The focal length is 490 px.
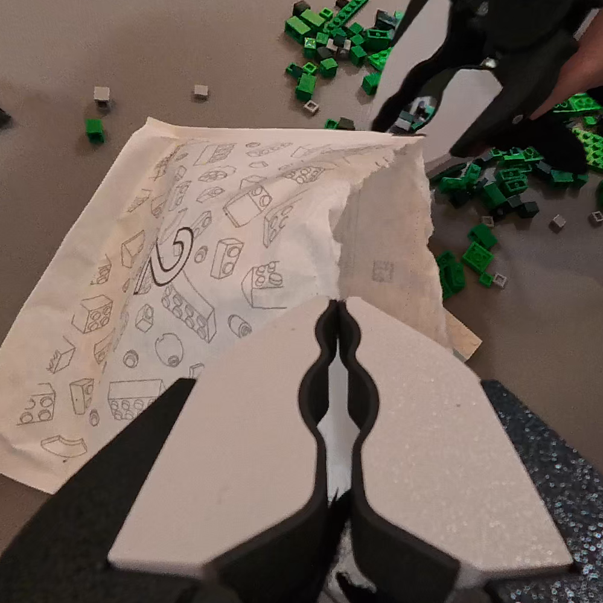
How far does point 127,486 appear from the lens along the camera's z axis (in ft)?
0.243

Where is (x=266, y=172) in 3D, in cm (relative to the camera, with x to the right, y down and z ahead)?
(-1.2, -5.0, 20.1)

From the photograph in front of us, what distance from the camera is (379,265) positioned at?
0.160m

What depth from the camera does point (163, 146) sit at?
0.283m

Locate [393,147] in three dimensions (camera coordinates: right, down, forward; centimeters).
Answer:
(3.5, -5.6, 18.3)

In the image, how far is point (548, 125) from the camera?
0.903ft

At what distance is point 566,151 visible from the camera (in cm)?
28.9

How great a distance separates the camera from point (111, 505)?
7.1 cm

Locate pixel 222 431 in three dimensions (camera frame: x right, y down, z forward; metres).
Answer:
(-0.013, 0.023, 0.084)

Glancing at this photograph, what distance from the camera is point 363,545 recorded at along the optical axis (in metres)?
0.071

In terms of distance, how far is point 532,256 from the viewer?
31.3cm

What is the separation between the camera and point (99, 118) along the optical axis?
0.308 metres
